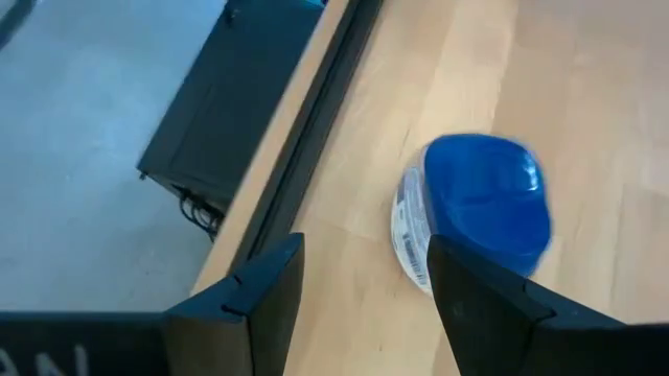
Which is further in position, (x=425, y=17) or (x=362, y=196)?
(x=425, y=17)

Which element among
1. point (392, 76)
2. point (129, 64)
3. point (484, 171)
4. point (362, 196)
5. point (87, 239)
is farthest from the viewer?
point (129, 64)

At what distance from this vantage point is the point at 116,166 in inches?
41.54

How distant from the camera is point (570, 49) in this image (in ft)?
0.893

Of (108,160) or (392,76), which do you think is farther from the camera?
(108,160)

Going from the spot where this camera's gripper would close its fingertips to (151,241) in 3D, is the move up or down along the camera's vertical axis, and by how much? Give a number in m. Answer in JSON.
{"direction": "down", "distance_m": 0.132}

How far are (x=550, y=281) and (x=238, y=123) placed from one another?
1.894 ft

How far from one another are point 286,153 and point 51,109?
1291 mm

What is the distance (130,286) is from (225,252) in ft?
3.067

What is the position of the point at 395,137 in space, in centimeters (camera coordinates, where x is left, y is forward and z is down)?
(-4.2, 24.2, -3.8)

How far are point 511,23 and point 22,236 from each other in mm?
1298

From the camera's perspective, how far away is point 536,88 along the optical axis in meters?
0.259

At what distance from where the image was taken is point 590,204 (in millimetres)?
230

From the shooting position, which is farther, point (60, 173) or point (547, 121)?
point (60, 173)

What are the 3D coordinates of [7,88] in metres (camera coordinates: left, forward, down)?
(1.101, 1.120, -0.341)

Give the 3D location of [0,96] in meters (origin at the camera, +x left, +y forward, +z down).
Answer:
(1.114, 1.109, -0.310)

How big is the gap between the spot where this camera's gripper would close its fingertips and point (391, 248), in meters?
0.111

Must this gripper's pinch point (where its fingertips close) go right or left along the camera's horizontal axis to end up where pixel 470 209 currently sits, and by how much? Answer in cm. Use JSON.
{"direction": "right", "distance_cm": 4.3}

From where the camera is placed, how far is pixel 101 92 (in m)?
1.133

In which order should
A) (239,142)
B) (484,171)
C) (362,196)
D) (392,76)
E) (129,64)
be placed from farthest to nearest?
(129,64)
(239,142)
(392,76)
(362,196)
(484,171)

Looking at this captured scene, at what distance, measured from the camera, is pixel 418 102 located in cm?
25.2

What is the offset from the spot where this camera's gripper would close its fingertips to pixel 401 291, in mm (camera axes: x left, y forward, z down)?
(-30, 98, 43)

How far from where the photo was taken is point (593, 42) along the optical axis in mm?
275

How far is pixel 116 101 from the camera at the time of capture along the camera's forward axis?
3.691ft

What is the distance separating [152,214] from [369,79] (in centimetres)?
96.8

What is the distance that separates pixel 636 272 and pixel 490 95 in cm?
15.2

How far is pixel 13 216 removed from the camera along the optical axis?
989 mm
